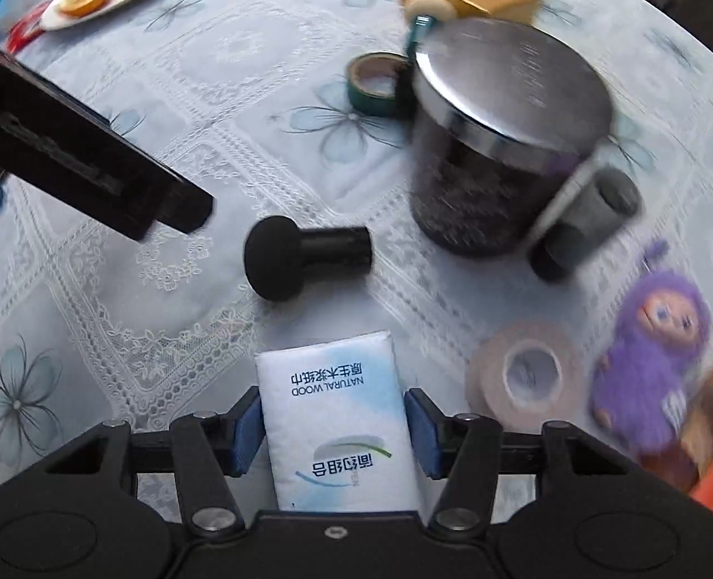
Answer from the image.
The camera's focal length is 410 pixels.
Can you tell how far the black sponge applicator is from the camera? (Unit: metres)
About 0.19 m.

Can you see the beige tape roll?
Yes.

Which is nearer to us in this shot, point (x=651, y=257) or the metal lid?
The metal lid.

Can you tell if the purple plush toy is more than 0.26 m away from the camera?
No.

